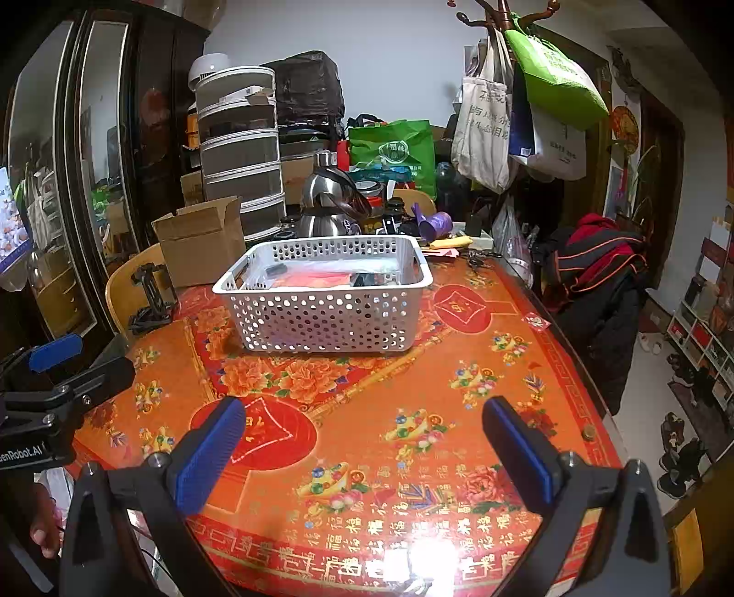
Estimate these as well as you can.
Estimate the distance between the camera and pixel [276, 460]. (Unit: mm) Just the number. -> 277
Is pixel [315, 146] more remote from the camera than pixel [400, 115]? -> No.
depth from camera for pixel [467, 121]
(Unit: mm) Just the number. -> 719
